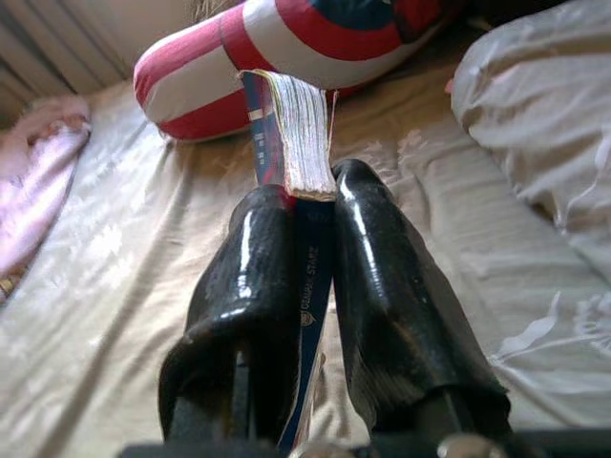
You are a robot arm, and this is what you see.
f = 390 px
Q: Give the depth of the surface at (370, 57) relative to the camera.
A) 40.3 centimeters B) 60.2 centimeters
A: B
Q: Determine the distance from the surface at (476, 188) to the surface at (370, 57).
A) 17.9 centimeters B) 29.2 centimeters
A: B
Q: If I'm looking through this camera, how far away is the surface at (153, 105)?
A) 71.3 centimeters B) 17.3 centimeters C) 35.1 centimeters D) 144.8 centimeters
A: A
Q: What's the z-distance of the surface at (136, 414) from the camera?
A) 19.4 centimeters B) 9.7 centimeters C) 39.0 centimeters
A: C
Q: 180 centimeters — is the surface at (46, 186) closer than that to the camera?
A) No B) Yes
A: B
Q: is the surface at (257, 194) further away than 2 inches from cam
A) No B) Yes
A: B
